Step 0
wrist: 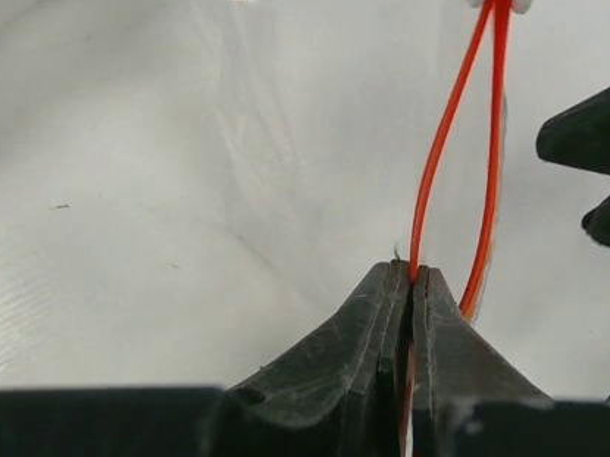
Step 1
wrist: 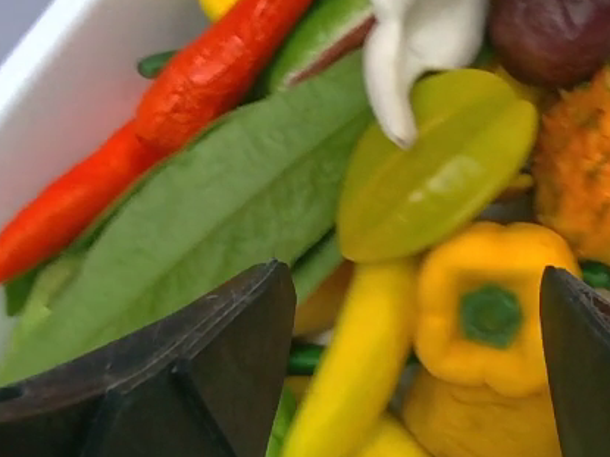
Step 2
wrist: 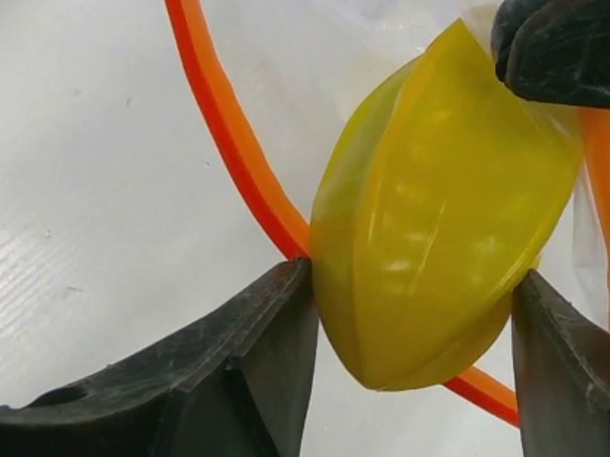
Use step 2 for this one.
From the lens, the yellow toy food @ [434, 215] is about 120 mm away.
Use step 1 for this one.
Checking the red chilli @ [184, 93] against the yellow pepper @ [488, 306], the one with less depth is the yellow pepper.
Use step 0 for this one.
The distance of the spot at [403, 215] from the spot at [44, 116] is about 219 mm.
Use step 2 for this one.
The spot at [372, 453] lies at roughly 342 mm from the camera.
